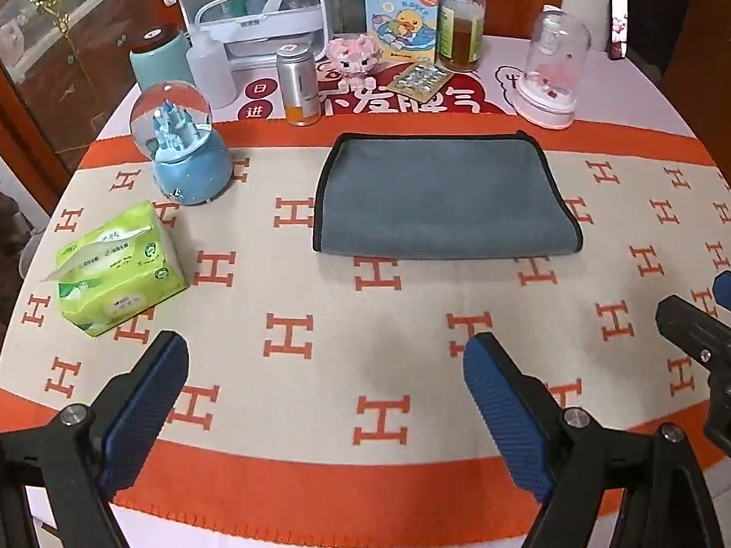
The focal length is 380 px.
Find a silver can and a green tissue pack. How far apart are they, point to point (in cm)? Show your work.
Silver can: pixel (294, 60), depth ≈ 45.7 cm
Green tissue pack: pixel (121, 268), depth ≈ 34.6 cm
Offset in the image plane ≈ 30.5 cm
Depth offset = 45.7 - 34.6 = 11.1 cm
Total distance = √(offset in the image plane² + depth offset²) = √(30.5² + 11.1²) = 32.5 cm
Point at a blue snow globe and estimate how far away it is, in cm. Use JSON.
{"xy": [173, 131], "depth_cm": 40.4}
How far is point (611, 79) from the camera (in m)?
0.574
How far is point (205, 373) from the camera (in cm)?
33.8
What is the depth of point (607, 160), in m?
0.444
